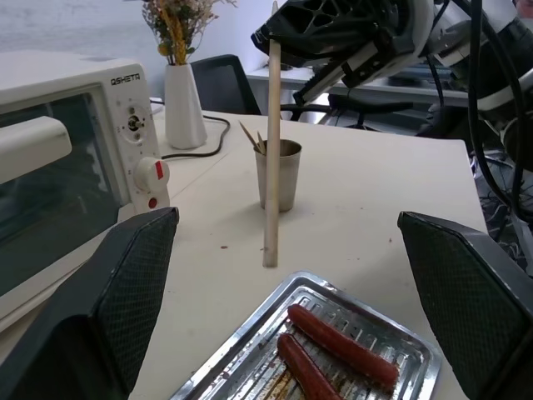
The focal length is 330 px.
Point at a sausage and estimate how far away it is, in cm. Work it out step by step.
Position in the image: (367, 362)
Endpoints: (288, 309), (395, 381)
Size in pixels = sqrt((395 - 288)^2 + (381 - 309)^2) = 129 px
Real size ≈ 9.6 cm
Depth = focal length * real size / size in pixels = 330 * 9.6 / 129 = 24.6 cm
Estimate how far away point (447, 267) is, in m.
0.076
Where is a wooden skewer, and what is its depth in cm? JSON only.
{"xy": [275, 62], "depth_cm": 16.6}
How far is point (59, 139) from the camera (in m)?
0.232
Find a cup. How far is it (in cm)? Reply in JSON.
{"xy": [289, 149], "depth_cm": 44.0}
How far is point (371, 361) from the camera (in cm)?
24.1
